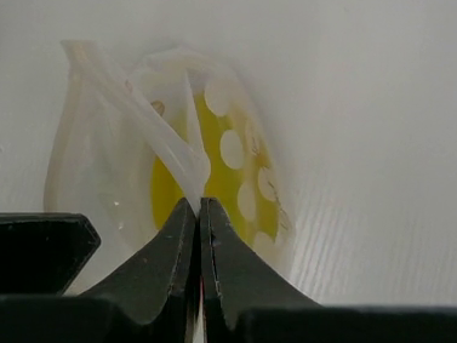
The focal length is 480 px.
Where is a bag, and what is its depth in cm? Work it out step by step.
Location: (201, 148)
Edges: (49, 167), (268, 150)
Size in the image = sqrt((268 - 49)^2 + (167 - 150)^2) = 220 px
Actual size: about 12.4 cm
Distance from the camera = focal length * actual size / size in the image = 480 * 12.4 / 220 = 27.1 cm
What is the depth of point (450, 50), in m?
0.30
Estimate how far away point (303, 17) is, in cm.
28.7
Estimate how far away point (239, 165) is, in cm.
26.1
